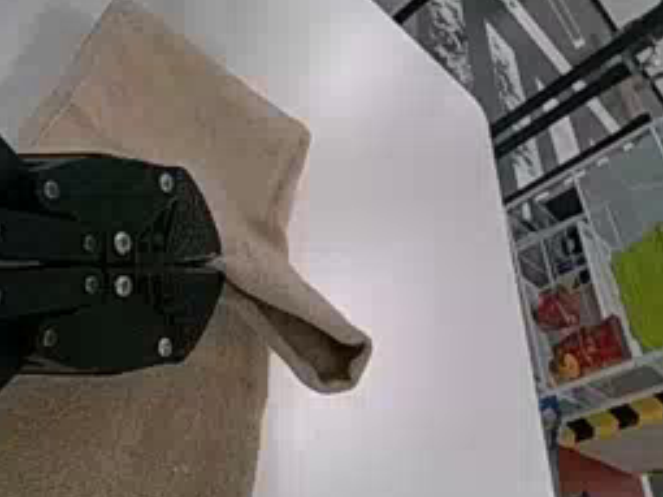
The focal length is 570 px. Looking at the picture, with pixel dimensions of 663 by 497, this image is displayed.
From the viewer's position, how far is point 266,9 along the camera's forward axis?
23.37 inches

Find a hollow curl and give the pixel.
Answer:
[339, 355]

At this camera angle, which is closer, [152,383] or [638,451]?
[152,383]

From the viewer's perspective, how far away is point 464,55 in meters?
3.847

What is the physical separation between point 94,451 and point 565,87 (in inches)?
82.49

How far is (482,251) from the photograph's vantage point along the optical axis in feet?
2.247

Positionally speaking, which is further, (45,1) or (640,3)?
(640,3)

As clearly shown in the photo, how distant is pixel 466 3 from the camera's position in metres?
4.466

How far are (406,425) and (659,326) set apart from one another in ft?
4.093

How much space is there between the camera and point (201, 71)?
1.460ft

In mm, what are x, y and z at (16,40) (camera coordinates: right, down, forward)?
(-191, -128, 378)

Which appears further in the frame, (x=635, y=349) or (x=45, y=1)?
(x=635, y=349)

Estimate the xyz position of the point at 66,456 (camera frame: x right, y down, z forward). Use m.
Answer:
(-0.122, 0.097, 0.279)

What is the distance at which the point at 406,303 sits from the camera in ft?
1.725

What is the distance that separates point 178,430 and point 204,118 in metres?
0.226

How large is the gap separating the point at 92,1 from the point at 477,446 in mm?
474

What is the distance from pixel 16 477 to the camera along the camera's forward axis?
264mm

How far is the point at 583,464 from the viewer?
2.371m
